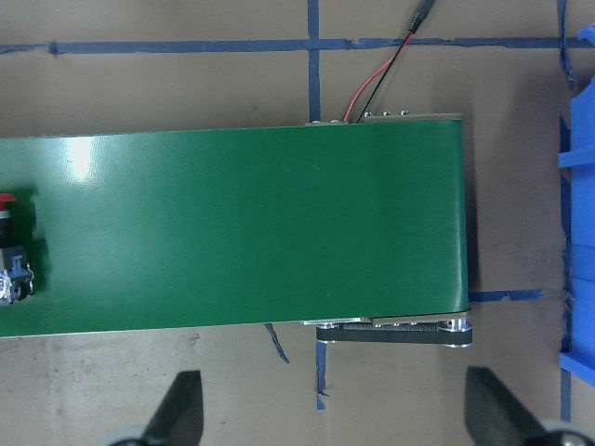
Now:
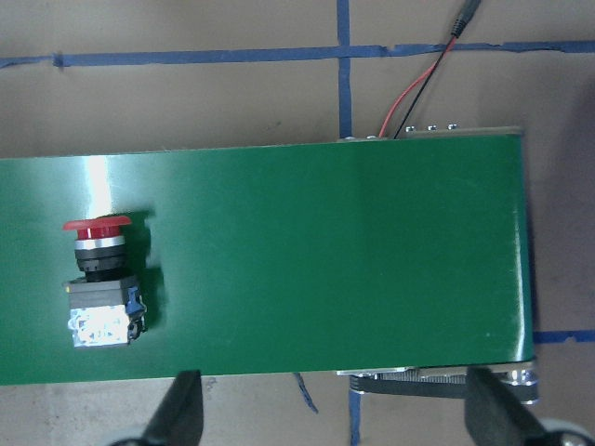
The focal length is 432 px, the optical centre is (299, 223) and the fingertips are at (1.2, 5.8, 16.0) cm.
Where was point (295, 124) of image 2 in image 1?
[269, 109]
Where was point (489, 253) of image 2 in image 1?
[433, 222]
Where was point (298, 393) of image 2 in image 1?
[272, 346]
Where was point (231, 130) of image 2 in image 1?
[211, 113]
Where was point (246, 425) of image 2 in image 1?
[226, 375]
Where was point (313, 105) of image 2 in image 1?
[286, 92]
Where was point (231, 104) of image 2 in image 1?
[212, 90]
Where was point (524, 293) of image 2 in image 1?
[462, 256]
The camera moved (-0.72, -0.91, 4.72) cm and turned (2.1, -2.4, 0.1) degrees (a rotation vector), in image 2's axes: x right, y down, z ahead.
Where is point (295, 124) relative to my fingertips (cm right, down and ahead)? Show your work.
Same point in image 1: (269, 109)
Lens distortion: small
Corrected for the turn = (269, 109) rotated by (-2.1, 2.4, -0.1) degrees = (287, 126)
Disparity in x = 287 − 295 = -8 px, too small to triangulate
Depth by eye ≈ 35.6 cm
Right of the camera = (x − centre x) × depth ÷ focal length = (295 − 299) × 35.6 ÷ 432 = -0.3 cm
Down from the camera = (y − centre y) × depth ÷ focal length = (124 − 223) × 35.6 ÷ 432 = -8.2 cm
From the fingertips = (right, down, depth) − fingertips = (-0.3, -8.2, 35.6) − (1.2, 5.8, 16.0) = (-1.5, -14.0, 19.6) cm
If I closed now, would that point be between the fingertips? no
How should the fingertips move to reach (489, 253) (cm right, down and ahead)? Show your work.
Same point in image 1: (433, 222)
Lens distortion: small
Corrected for the turn = (433, 222) rotated by (-2.1, 2.4, -0.1) degrees = (453, 238)
Disparity in x = 453 − 489 = -36 px
Pixels from centre = 453 − 299 = 154 px
Depth = (focal length × move right − pixels from centre × move ahead) ÷ disparity = (432 × (-0.72) − 154 × 4.72) ÷ (-36) = (-311.04 − 726.88) ÷ (-36) = -1037.92 ÷ (-36) = 28.8 cm
Right of the camera = (x − centre x) × depth ÷ focal length = (489 − 299) × 28.8 ÷ 432 = 12.7 cm
Down from the camera = (y − centre y) × depth ÷ focal length = (253 − 223) × 28.8 ÷ 432 = 2.0 cm
From the fingertips = (right, down, depth) − fingertips = (12.7, 2.0, 28.8) − (1.2, 5.8, 16.0) = (11.5, -3.8, 12.8) cm
If I closed now, would that point be between the fingertips? no
